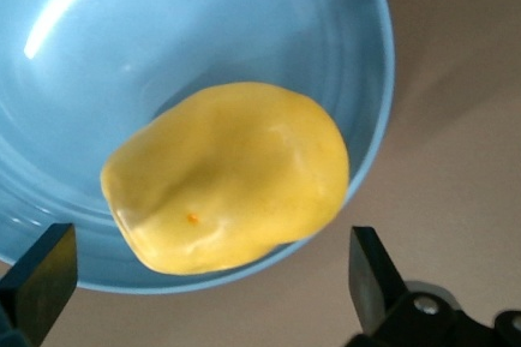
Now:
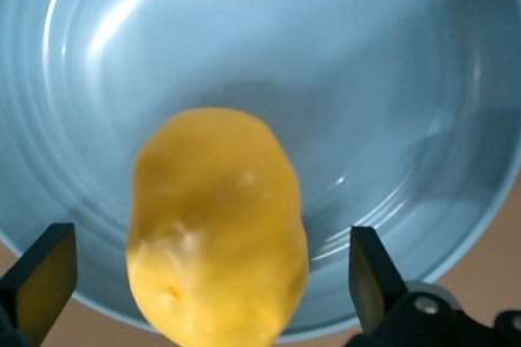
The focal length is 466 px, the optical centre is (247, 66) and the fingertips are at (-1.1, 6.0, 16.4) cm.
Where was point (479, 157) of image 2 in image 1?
[362, 93]
